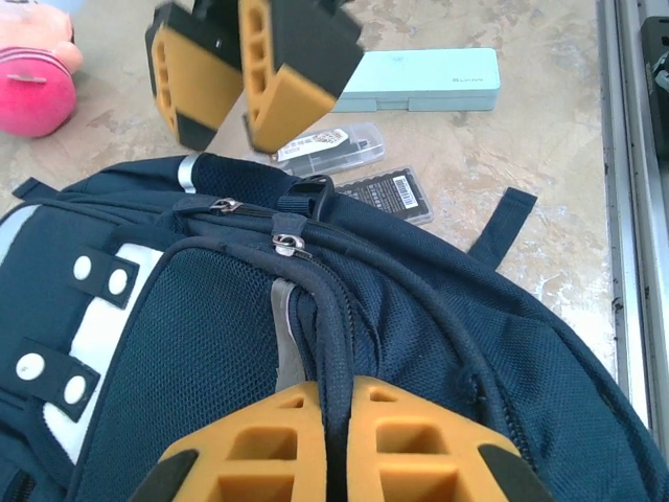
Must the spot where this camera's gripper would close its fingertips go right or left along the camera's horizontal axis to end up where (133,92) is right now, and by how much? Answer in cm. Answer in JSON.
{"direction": "left", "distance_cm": 23.5}

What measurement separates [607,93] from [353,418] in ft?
1.450

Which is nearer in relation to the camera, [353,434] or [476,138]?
[353,434]

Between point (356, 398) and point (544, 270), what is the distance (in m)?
0.265

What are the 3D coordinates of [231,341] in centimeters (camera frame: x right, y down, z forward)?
(-3.3, 3.0, 13.7)

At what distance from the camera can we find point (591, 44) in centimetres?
42.2

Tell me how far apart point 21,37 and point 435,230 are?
476 millimetres

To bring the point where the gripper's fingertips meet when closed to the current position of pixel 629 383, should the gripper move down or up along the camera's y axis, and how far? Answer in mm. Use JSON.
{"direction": "down", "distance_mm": 48}

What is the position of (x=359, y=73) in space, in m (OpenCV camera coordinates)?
(0.028, -0.175, 0.403)

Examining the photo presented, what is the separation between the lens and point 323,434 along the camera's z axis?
0.067m

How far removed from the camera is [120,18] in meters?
0.581

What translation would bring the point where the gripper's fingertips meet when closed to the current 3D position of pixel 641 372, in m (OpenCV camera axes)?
(0.195, 0.043, 0.164)

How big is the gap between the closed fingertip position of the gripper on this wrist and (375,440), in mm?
28

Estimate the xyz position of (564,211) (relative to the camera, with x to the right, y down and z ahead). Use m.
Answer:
(0.184, -0.031, 0.320)

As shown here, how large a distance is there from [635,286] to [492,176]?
0.132 metres

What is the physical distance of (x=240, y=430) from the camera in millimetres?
69

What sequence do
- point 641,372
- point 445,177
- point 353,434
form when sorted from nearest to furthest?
point 353,434 → point 641,372 → point 445,177

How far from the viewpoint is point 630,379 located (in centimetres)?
25.4

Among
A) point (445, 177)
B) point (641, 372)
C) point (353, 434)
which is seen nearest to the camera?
point (353, 434)

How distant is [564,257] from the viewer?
30.0 cm

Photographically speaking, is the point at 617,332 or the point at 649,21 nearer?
the point at 617,332

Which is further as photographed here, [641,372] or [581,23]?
[581,23]

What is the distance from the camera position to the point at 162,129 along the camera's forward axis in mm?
437

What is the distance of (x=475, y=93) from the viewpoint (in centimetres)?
37.7

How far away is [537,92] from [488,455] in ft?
1.381

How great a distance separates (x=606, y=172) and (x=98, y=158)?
0.481 m

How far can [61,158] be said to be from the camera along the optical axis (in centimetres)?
43.2
